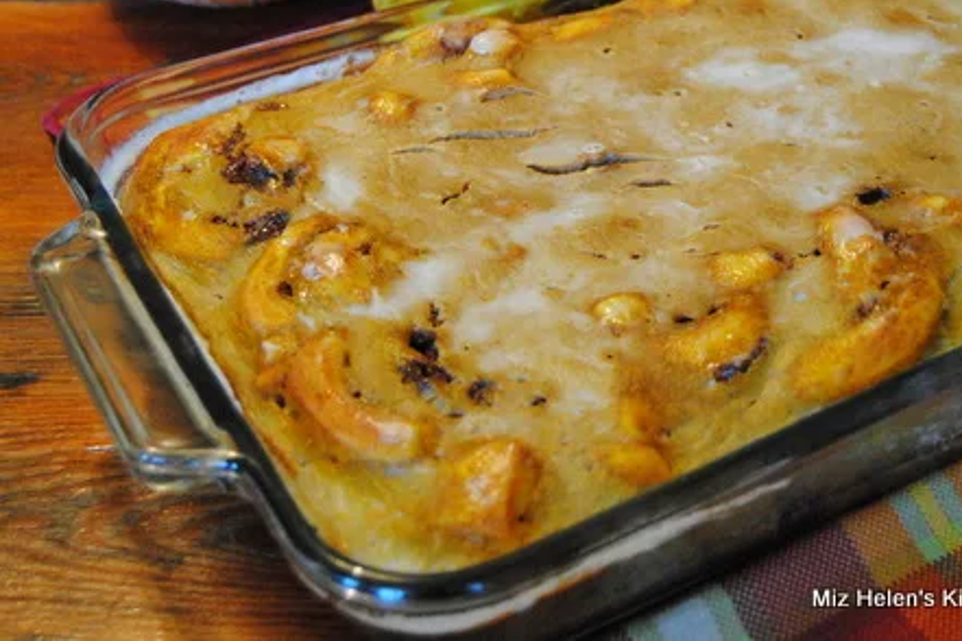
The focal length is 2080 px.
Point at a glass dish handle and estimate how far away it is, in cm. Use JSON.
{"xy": [127, 363], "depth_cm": 64.6}
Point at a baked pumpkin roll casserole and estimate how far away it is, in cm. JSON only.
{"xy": [670, 225], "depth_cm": 70.3}
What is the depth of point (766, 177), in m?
0.72
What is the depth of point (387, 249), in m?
0.69
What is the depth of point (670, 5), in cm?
80.0
